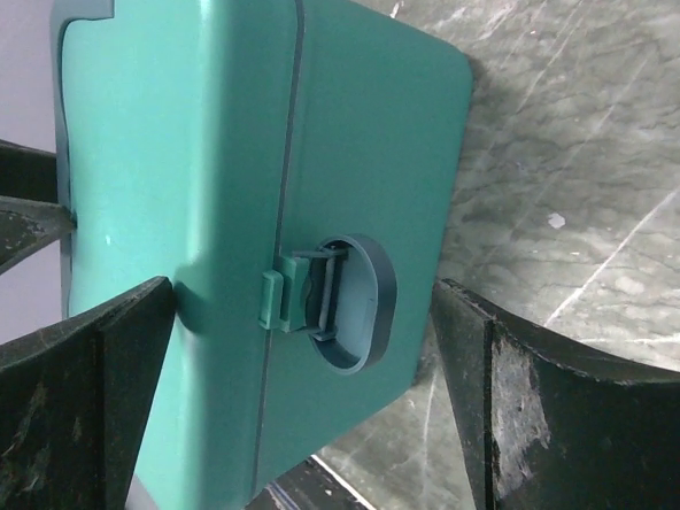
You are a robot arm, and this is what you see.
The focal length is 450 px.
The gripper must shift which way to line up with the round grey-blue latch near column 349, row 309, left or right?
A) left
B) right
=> B
